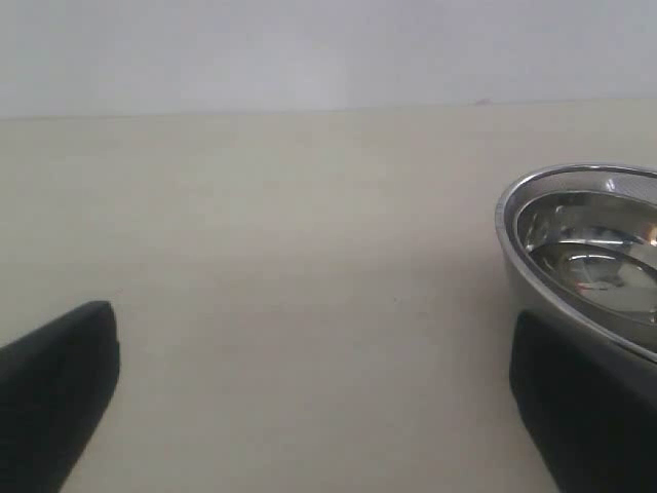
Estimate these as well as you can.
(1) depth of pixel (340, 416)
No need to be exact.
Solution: 294 mm.
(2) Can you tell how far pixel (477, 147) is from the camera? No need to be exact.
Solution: 597 mm.
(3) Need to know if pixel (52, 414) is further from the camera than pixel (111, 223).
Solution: No.
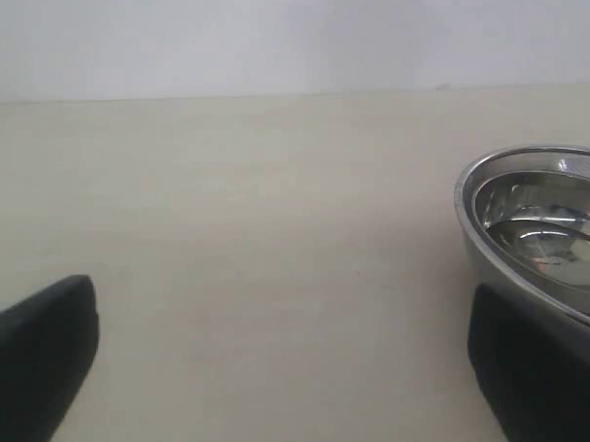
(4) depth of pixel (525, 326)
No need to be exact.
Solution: 94 mm.
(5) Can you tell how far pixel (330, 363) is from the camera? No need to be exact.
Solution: 311 mm.
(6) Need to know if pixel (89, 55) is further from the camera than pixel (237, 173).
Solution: Yes.
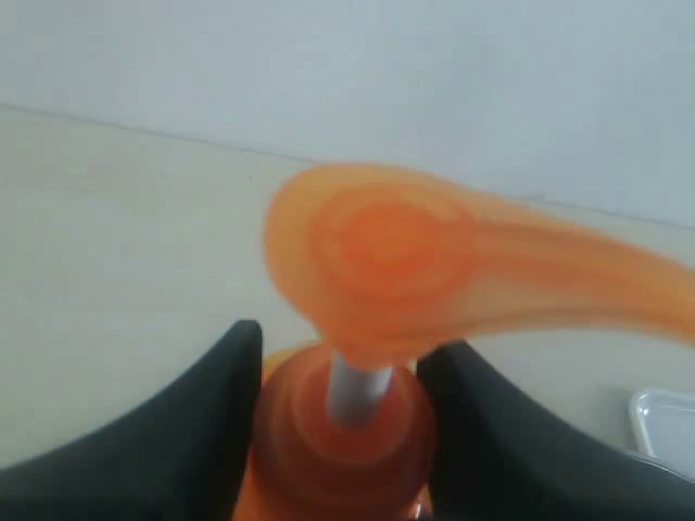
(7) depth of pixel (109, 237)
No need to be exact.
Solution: 448 mm.
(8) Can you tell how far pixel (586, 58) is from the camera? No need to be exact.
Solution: 478 mm.
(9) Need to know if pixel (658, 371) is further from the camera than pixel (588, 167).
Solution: No.
